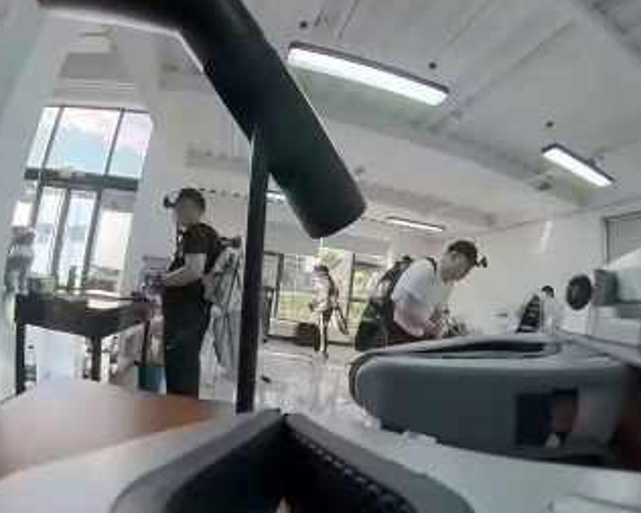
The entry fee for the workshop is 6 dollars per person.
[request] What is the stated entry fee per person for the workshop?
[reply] 6 dollars
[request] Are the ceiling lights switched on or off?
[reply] Switched on
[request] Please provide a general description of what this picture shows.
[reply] The picture shows a bright indoor room with large windows where several people are standing at different spots, with a dark pole and grey equipment in the foreground.
[request] closer to camera: the point at (x=114, y=404) or the point at pixel (x=254, y=299)?
[reply] the point at pixel (x=254, y=299)
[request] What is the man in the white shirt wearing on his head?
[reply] A dark cap
